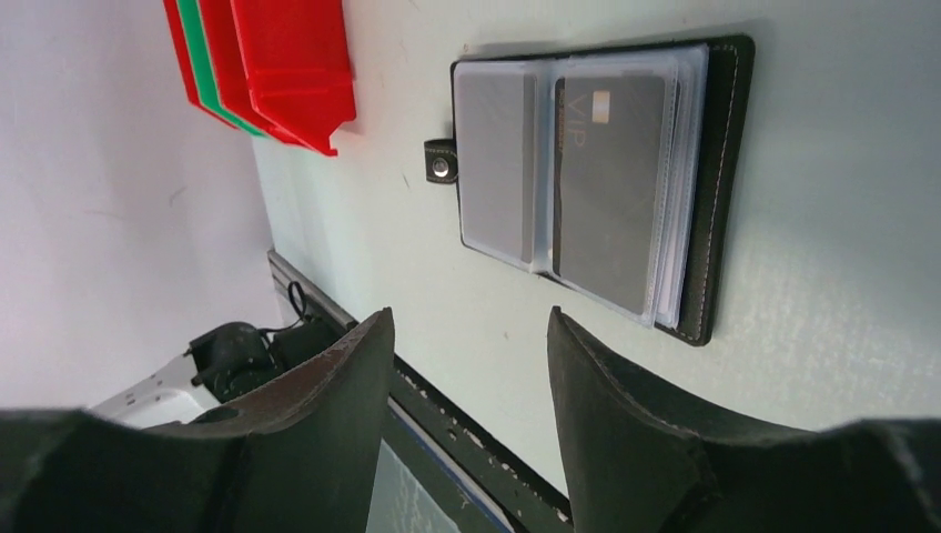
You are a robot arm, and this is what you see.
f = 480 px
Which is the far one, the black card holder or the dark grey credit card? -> the dark grey credit card
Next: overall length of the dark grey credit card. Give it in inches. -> 3.3in
